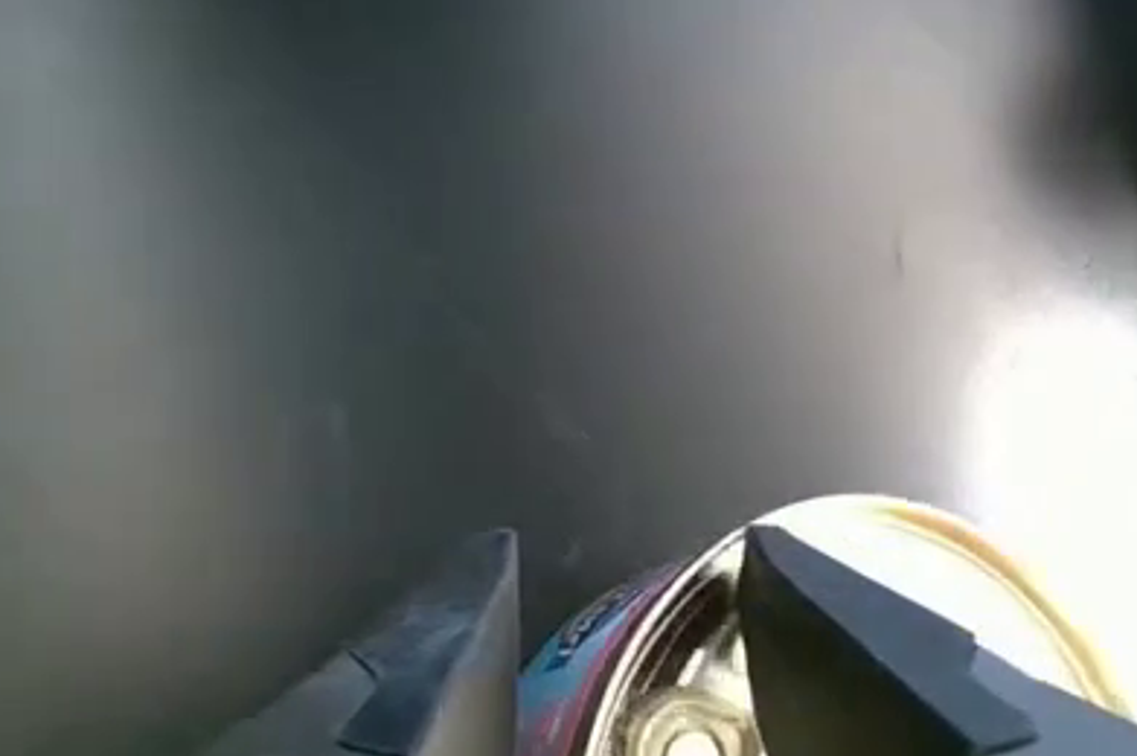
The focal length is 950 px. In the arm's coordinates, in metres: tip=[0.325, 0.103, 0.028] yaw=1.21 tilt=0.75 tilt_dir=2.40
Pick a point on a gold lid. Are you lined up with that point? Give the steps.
Gold lid: pixel (679, 748)
Going straight down, the gripper lands at: (641, 566)
Gap right in the picture ≈ 0.004 m
Gap up in the picture ≈ -0.020 m
Picture right, in the arm's axes = (cos(yaw), sin(yaw)) = (cos(1.21), sin(1.21)) = (0.353, 0.936)
Picture up, in the arm's axes = (-sin(yaw), cos(yaw)) = (-0.936, 0.353)
Move = gap right × picture right + gap up × picture up = 0.004 × (0.353, 0.936) + (-0.020) × (-0.936, 0.353) = (0.020, -0.003) m
Target = tip + move = (0.325, 0.103) + (0.020, -0.003) = (0.345, 0.100) m
Distance to move = √(0.020² + (-0.003)²) = 0.02022 m
Lined up (within 0.02 m)? 0.02022 ≥ 0.02, so no
